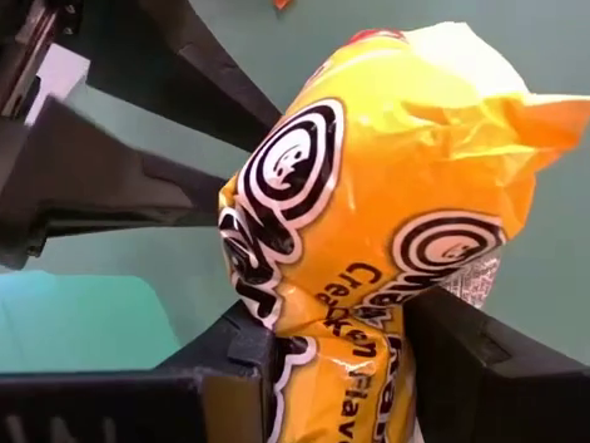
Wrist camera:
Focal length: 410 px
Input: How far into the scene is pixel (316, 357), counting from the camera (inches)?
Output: The distance from the camera to pixel (316, 357) is 2.7 inches.
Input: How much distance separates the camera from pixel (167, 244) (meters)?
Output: Pixel (167, 244) lies at roughly 0.189 meters from the camera.
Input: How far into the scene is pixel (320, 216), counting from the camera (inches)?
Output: Pixel (320, 216) sits 2.4 inches from the camera.
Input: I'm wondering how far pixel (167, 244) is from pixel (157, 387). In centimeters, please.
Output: Pixel (157, 387) and pixel (167, 244) are 16.1 centimeters apart.
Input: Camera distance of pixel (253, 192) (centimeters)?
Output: Measured from the camera, pixel (253, 192) is 6.9 centimeters away.
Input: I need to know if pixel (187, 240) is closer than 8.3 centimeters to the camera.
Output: Nope.
